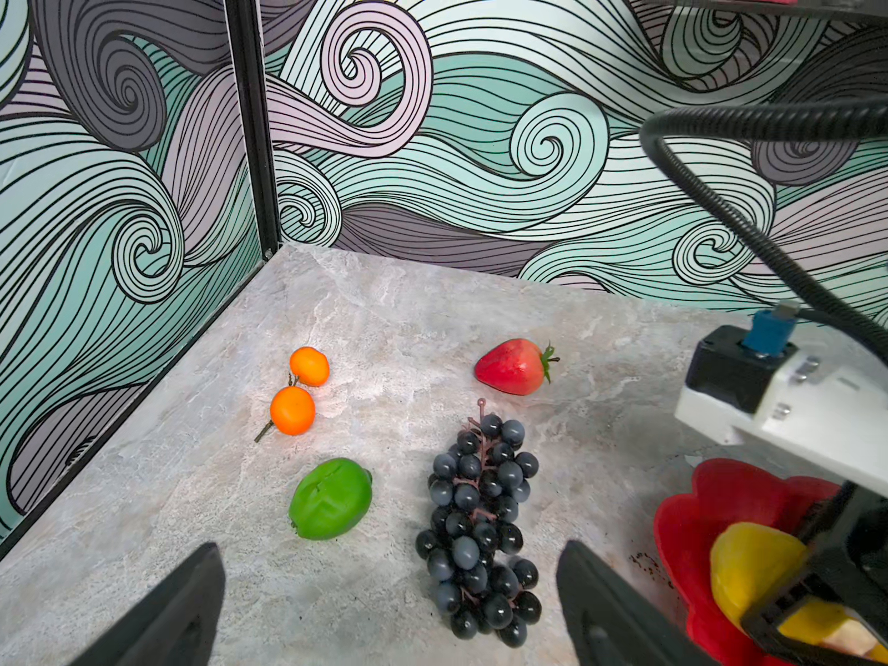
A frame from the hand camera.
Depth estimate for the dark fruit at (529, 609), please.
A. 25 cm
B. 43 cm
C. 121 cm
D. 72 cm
A
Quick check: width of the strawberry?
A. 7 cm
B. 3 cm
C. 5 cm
A
